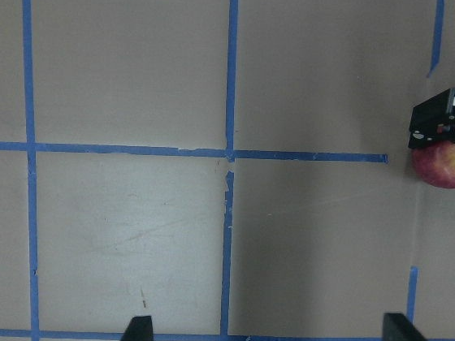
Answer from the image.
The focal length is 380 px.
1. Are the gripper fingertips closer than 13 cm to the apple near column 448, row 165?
no
